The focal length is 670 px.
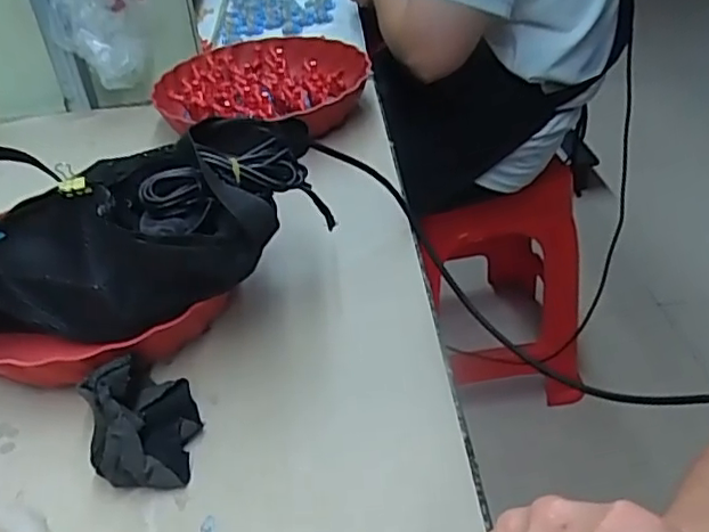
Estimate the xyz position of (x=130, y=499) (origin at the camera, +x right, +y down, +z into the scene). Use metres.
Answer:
(-0.132, 0.137, 0.379)

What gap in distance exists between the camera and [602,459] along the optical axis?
1295 mm

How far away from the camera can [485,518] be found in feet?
1.191

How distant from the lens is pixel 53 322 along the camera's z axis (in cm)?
47.8

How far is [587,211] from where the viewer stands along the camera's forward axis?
186.1 cm

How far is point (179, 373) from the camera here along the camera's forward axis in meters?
0.454

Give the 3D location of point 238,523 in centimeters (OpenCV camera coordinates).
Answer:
(-6.5, 14.5, 36.8)

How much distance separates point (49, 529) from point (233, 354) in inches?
6.48

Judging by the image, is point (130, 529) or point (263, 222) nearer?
point (130, 529)

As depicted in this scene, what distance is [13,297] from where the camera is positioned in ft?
1.531

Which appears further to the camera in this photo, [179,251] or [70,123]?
[70,123]

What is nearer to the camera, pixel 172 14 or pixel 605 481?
pixel 172 14

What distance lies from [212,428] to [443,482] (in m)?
0.146

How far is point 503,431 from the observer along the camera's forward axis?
1301 mm

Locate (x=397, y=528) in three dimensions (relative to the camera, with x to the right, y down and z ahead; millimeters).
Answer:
(23, 142, 360)

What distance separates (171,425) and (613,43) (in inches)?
30.57

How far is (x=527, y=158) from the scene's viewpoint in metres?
0.971

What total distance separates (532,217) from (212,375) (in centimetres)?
78.0

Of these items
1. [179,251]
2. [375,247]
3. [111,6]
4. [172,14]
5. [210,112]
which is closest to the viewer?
[179,251]

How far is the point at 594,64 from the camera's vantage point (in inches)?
35.52

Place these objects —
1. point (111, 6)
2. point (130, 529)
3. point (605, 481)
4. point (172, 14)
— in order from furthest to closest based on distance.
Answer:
point (605, 481)
point (172, 14)
point (111, 6)
point (130, 529)

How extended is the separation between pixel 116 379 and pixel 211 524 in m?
0.104

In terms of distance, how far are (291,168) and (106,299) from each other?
160 millimetres
